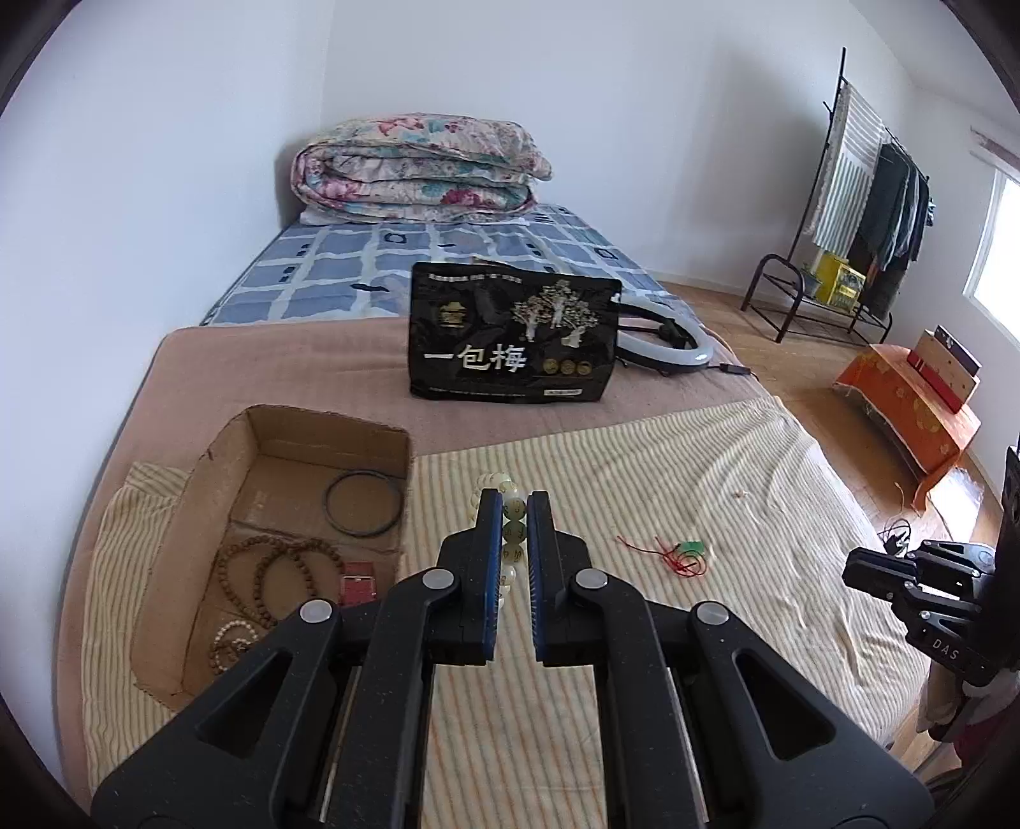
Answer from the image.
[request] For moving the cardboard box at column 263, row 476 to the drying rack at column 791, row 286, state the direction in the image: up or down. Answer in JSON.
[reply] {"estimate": "up"}
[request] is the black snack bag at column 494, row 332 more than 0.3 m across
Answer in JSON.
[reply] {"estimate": false}
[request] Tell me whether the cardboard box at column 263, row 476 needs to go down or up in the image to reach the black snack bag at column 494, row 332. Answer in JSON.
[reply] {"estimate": "up"}
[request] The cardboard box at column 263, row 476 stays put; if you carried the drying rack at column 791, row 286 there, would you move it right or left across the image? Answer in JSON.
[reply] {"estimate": "left"}
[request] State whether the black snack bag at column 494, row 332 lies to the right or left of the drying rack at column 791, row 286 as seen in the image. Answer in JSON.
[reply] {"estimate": "left"}
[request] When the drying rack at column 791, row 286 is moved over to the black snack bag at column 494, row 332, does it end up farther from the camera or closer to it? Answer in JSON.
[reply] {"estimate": "closer"}
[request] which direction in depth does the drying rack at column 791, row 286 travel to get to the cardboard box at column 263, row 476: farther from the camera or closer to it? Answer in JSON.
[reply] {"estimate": "closer"}
